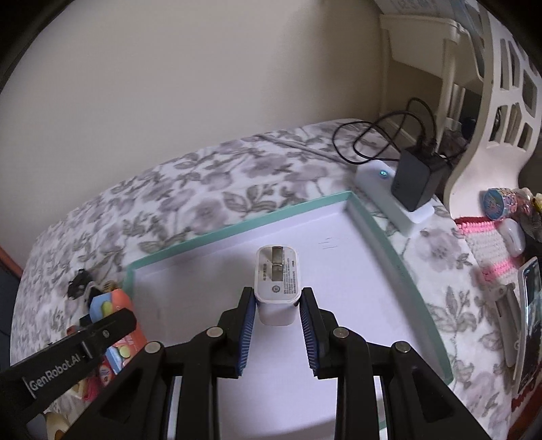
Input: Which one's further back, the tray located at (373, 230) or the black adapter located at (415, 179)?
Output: The tray is more distant.
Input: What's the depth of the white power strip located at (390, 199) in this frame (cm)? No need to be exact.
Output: 21 cm from the camera.
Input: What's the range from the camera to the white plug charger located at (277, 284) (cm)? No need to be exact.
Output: It's roughly 12 cm from the lens.
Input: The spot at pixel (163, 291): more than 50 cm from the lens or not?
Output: No
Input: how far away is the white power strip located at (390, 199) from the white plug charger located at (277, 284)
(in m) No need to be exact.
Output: approx 0.18 m
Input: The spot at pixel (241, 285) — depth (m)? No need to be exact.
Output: It's about 0.21 m away.
